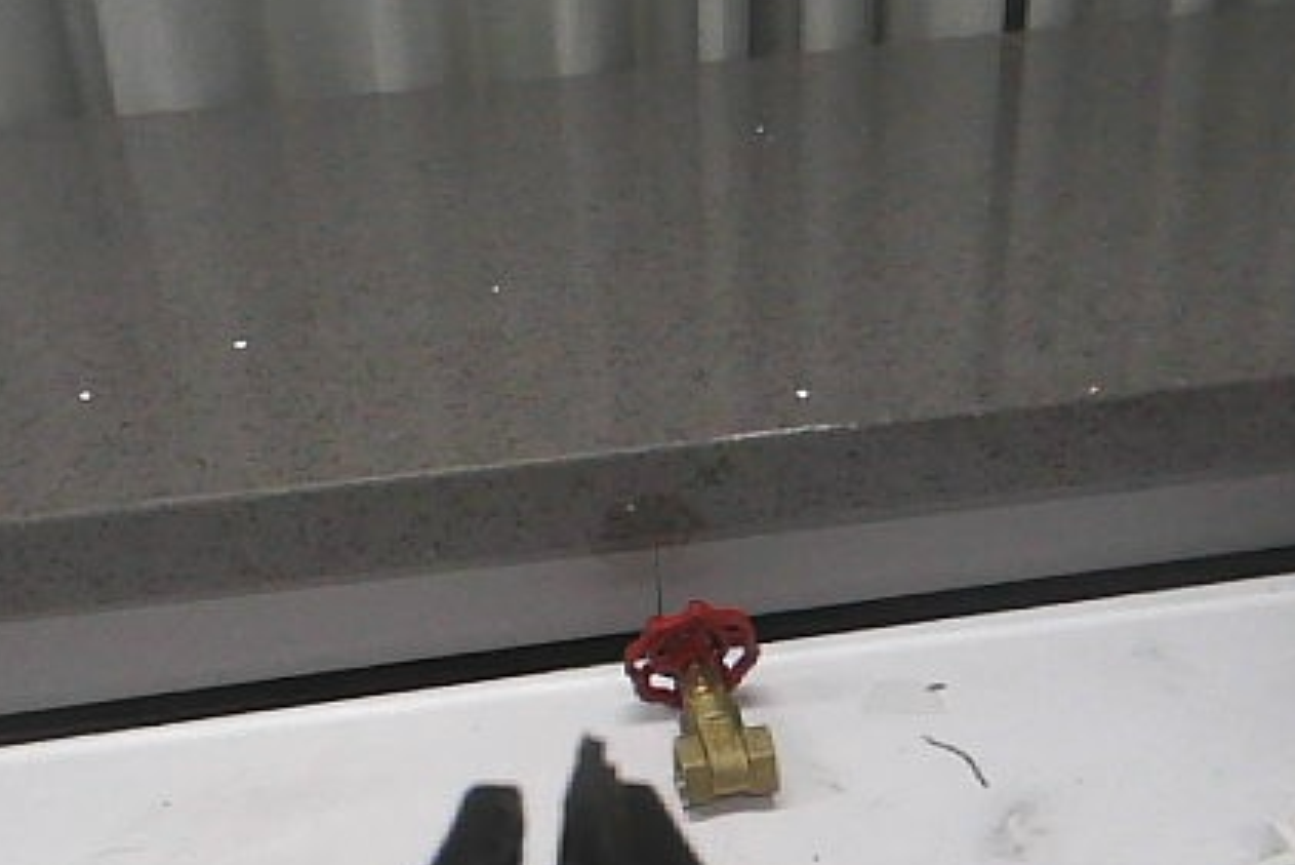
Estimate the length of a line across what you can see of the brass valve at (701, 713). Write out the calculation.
Actual size: about 7.2 cm
Edges: (683, 609), (716, 797)
Apparent size = sqrt((716 - 683)^2 + (797 - 609)^2) = 191 px
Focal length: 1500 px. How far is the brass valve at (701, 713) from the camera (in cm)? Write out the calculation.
Depth = focal length * actual size / apparent size = 1500 * 7.2 / 191 = 56.5 cm
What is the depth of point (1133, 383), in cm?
58.9
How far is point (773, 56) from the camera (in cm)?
113.7
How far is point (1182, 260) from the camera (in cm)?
70.2
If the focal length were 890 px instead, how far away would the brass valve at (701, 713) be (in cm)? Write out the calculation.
Depth = focal length * actual size / apparent size = 890 * 7.2 / 191 = 33.5 cm
